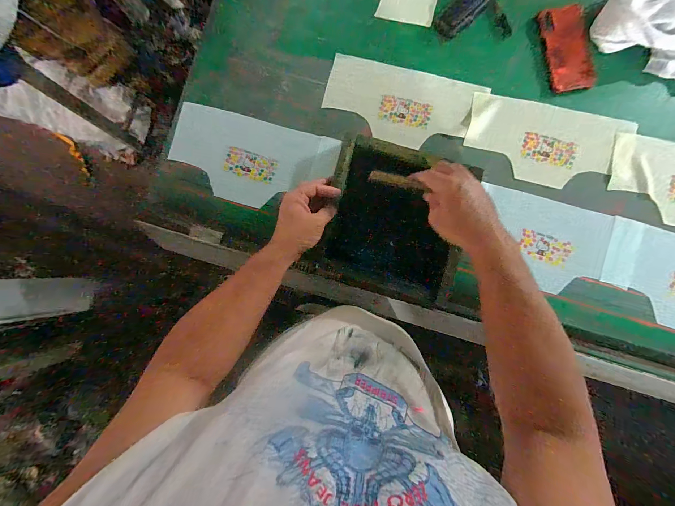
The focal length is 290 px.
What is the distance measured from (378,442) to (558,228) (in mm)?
498

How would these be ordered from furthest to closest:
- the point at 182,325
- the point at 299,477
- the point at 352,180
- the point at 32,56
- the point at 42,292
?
the point at 32,56, the point at 42,292, the point at 352,180, the point at 182,325, the point at 299,477

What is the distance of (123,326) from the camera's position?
108.6cm

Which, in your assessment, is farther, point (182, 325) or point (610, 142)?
point (610, 142)

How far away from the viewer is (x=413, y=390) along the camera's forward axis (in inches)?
14.13

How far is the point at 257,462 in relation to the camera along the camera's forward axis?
0.239 meters

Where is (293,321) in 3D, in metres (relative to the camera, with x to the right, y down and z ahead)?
(-0.075, 0.116, 0.488)

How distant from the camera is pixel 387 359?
38.0 centimetres

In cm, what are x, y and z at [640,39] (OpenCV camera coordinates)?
(55.1, -38.7, 52.3)

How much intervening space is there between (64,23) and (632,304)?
6.777ft

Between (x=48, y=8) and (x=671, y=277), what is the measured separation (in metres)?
2.065

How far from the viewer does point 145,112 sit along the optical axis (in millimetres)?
1500

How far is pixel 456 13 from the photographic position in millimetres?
566

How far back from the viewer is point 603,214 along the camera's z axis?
20.95 inches

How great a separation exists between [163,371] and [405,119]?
58.8 centimetres

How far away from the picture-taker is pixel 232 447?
248 mm

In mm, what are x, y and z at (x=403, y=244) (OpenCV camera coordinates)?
(116, -15, 503)

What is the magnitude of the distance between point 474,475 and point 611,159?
1.973ft

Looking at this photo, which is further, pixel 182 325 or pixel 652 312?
pixel 652 312

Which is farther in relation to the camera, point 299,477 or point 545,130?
point 545,130

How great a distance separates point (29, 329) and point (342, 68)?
1.088m

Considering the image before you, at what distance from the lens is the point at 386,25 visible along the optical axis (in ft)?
1.883

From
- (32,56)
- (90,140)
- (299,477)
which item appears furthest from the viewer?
(90,140)
